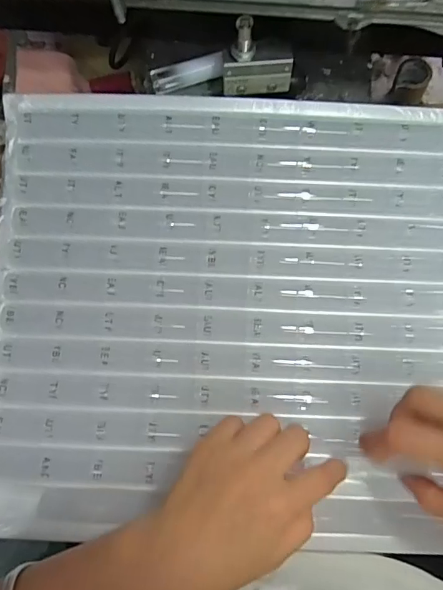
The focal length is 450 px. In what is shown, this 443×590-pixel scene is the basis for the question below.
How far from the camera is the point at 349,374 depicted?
34.0cm

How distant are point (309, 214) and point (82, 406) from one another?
23.0cm

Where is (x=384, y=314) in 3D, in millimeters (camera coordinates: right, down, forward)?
(125, 15, 345)

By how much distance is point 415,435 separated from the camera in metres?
0.26

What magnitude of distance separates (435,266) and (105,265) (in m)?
0.26

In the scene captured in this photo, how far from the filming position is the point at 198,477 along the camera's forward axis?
0.26 m

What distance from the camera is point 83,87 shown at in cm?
49.2

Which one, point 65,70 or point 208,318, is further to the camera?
point 65,70

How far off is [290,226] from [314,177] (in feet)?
0.15

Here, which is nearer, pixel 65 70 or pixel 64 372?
pixel 64 372

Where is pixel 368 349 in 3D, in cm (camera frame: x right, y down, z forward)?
(11.2, 4.1, 34.1)

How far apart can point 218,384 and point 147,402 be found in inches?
2.13

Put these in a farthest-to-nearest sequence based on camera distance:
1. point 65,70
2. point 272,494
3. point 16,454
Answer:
1. point 65,70
2. point 16,454
3. point 272,494

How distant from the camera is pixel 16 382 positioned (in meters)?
0.34

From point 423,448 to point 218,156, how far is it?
0.25 m

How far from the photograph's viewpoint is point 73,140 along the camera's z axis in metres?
0.36

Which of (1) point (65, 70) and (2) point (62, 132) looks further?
(1) point (65, 70)

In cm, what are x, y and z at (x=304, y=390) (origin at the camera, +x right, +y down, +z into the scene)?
(6.3, 7.2, 33.8)

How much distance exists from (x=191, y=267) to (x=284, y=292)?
74 millimetres

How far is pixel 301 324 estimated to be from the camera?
34.3 centimetres

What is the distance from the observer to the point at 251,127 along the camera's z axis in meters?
0.36

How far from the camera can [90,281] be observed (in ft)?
1.14

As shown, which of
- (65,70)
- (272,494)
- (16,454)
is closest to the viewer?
(272,494)
